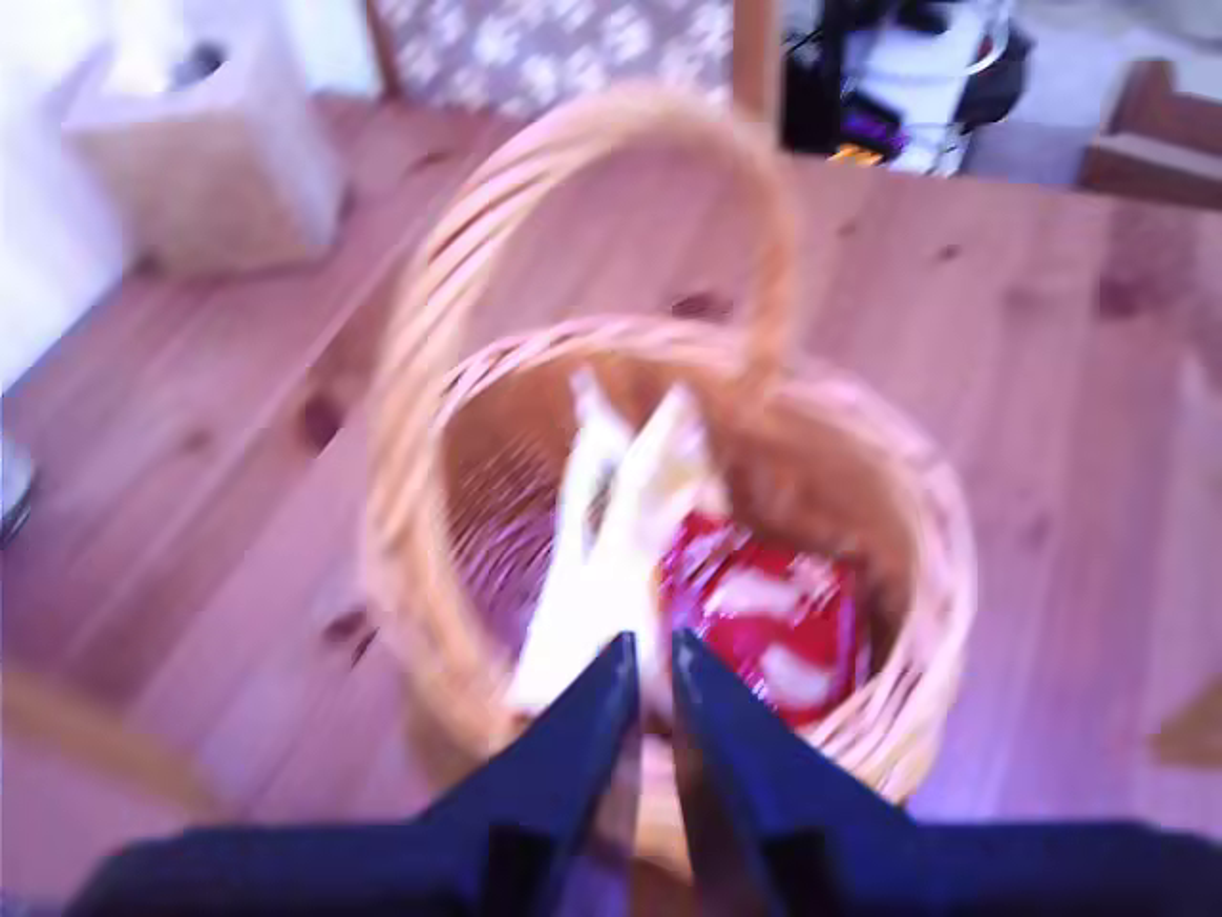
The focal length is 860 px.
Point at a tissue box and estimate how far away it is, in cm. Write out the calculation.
Position in the image: (218, 167)
Opposite edges: (102, 182), (323, 135)
Size in pixels = sqrt((323 - 102)^2 + (182 - 135)^2) = 226 px
True size: about 13.9 cm
Distance = focal length * true size / size in pixels = 860 * 13.9 / 226 = 52.9 cm
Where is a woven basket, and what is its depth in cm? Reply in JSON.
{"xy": [821, 463], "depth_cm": 33.4}
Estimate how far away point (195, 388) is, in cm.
53.7
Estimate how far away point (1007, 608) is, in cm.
38.5
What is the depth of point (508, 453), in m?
0.389
